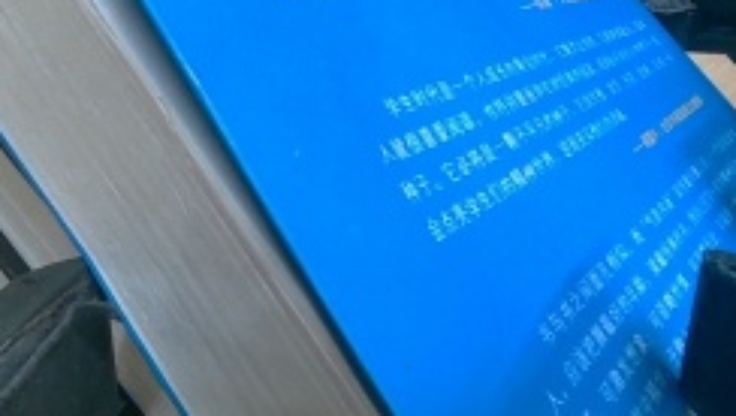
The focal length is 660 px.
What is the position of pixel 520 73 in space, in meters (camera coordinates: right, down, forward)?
(0.027, -0.023, 0.118)

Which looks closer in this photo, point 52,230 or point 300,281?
point 300,281

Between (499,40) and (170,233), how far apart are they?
0.244 ft

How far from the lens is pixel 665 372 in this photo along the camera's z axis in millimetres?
88

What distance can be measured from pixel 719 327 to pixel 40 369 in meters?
0.079

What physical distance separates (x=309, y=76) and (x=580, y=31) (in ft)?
0.297

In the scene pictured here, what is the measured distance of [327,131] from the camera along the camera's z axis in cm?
7.7

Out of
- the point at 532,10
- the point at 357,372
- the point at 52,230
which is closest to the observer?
the point at 357,372

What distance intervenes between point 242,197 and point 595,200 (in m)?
0.067

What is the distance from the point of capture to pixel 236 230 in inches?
2.63

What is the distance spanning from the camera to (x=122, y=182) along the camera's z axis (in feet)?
0.241

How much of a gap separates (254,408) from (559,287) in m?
0.045

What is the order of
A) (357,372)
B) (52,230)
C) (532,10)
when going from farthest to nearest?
1. (532,10)
2. (52,230)
3. (357,372)

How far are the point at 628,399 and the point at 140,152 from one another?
6.6 centimetres

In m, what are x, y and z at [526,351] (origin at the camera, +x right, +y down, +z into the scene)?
(0.019, 0.017, 0.080)

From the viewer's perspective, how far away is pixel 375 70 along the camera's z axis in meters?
0.090

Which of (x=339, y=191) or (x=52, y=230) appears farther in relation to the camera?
(x=52, y=230)

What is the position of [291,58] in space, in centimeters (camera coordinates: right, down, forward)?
(-0.9, -1.8, 7.9)

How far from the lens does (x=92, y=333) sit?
77 millimetres

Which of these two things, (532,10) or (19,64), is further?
(532,10)

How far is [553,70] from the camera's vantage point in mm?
129

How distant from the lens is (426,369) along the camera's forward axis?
68 mm

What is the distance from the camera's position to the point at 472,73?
107mm
